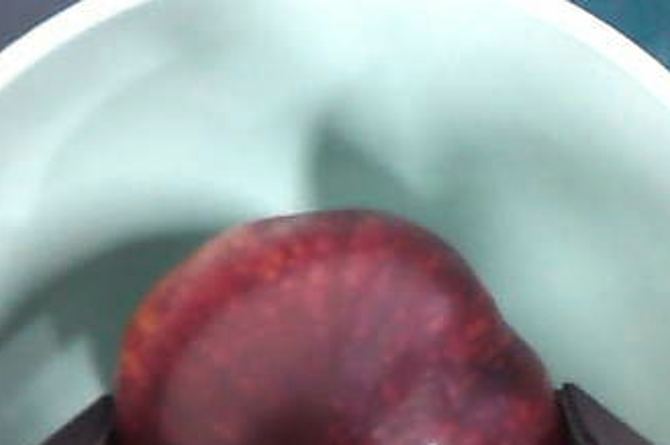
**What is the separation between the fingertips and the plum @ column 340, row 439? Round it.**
3 cm

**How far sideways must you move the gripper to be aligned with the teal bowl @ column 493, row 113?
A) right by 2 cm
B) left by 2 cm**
A) right by 2 cm

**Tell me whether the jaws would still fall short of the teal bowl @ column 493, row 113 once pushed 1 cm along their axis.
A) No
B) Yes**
B) Yes

